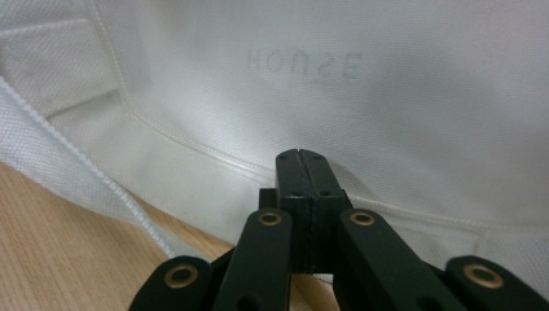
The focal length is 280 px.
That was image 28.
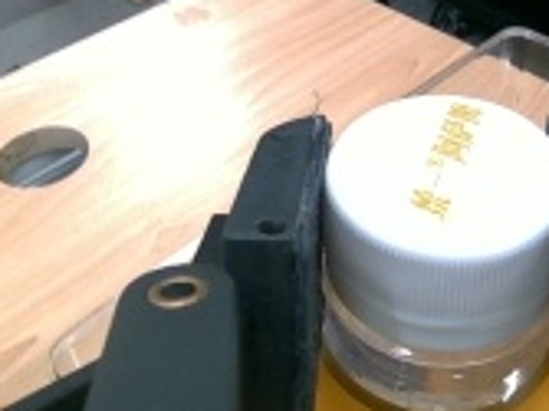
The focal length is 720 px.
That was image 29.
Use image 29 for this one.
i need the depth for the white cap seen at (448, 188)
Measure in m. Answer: 0.087 meters
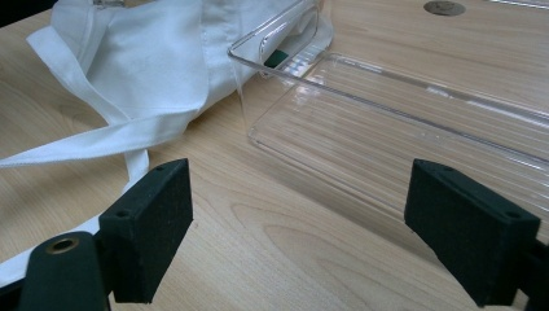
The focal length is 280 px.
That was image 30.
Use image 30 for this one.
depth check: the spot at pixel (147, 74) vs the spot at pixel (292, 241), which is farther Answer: the spot at pixel (147, 74)
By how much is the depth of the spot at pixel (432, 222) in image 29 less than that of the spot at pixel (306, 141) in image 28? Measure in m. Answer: 0.049 meters
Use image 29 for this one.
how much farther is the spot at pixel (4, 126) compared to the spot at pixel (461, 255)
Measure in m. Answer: 0.351 meters
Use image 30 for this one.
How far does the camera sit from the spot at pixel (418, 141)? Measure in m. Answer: 0.219 meters
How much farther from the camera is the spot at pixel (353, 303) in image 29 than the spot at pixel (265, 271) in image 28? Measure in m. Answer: 0.037 meters
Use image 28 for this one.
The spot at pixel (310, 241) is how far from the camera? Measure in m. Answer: 0.078 meters
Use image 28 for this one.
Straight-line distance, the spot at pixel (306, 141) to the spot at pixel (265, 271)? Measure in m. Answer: 0.085 meters
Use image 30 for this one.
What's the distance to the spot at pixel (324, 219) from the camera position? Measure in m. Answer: 0.181 meters
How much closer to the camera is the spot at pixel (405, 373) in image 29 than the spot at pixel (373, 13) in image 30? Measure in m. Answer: 0.281 meters
